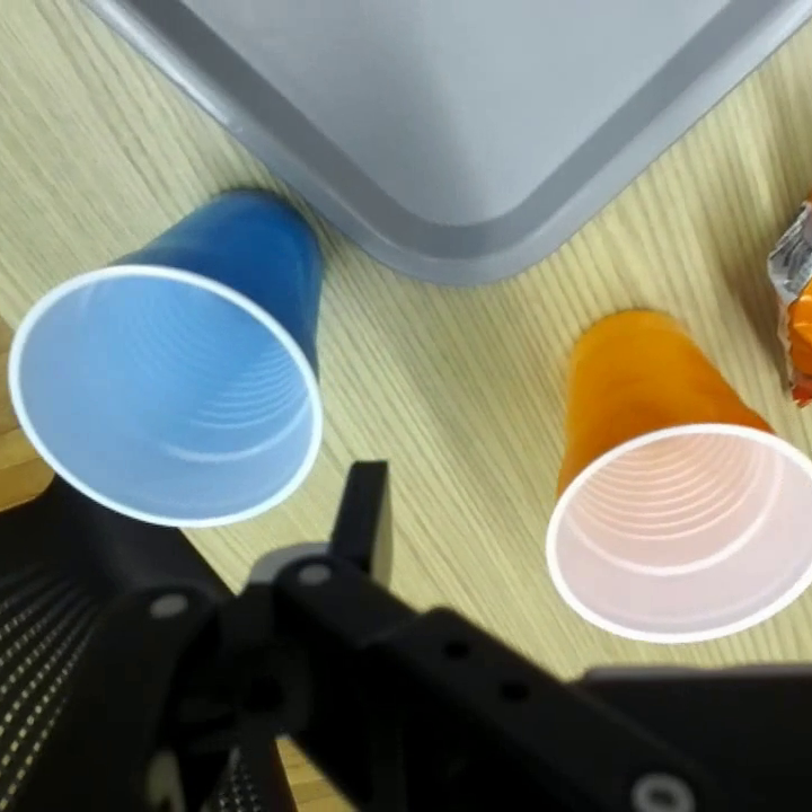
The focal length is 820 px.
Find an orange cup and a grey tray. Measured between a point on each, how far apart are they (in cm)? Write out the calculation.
Orange cup: at (688, 548), depth ~ 31.8 cm
Grey tray: at (457, 120), depth ~ 31.4 cm
Offset across the image ~ 18.7 cm
Depth offset = 31.8 - 31.4 = 0.4 cm
Total distance = sqrt(offset across the image**2 + depth offset**2) = sqrt(18.7**2 + 0.4**2) = 18.7 cm
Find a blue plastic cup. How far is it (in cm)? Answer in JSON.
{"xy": [161, 356], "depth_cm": 30.2}
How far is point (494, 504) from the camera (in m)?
0.41
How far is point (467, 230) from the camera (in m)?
0.33
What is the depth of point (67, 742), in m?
0.08
